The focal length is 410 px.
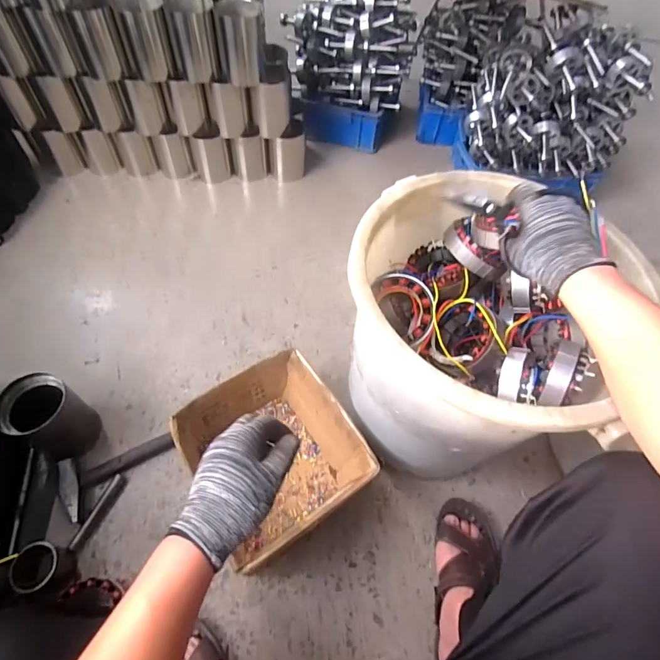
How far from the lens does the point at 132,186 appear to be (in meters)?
1.355

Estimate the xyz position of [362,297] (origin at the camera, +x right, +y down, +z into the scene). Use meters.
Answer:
(0.042, -0.043, 0.533)

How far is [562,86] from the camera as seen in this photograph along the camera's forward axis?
1074mm

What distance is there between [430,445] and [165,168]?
117.3cm

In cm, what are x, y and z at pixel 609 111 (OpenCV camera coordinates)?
(74.2, -58.3, 110.1)

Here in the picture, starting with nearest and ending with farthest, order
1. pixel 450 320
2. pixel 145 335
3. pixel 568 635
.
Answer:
pixel 568 635, pixel 450 320, pixel 145 335

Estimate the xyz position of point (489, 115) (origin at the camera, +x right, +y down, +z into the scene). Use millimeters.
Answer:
(439, -594, 1132)

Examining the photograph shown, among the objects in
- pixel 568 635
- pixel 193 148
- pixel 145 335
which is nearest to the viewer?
pixel 568 635

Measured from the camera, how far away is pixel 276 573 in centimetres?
77.2

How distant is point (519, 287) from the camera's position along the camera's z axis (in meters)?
0.651

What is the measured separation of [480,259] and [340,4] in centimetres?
103.3

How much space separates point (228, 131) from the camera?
1207 mm

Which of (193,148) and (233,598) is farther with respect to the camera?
(193,148)

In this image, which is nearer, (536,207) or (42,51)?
(536,207)

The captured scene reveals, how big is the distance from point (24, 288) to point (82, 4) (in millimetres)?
708

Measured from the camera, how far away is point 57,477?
812mm

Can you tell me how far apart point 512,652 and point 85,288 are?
1.118 m

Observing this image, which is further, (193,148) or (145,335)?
(193,148)

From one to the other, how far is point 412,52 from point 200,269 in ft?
3.666

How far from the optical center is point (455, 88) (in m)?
1.356

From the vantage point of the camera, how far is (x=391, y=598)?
766 millimetres

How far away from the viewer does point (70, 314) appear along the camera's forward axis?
1.008 m

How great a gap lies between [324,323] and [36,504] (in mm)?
699
